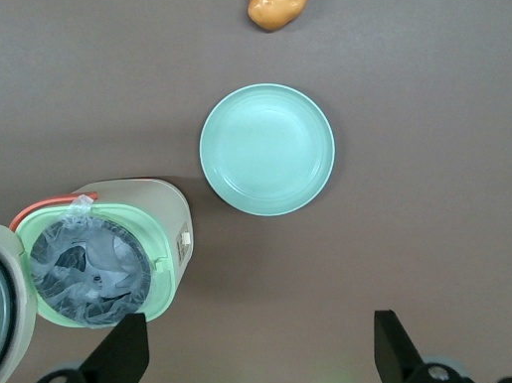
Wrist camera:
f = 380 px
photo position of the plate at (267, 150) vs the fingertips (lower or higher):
Higher.
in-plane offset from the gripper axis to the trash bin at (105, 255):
20.0 centimeters left; 7.3 centimeters down.
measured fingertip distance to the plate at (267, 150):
44.0 centimeters.
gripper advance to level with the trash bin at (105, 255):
27.2 centimeters.
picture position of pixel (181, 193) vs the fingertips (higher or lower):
Higher.
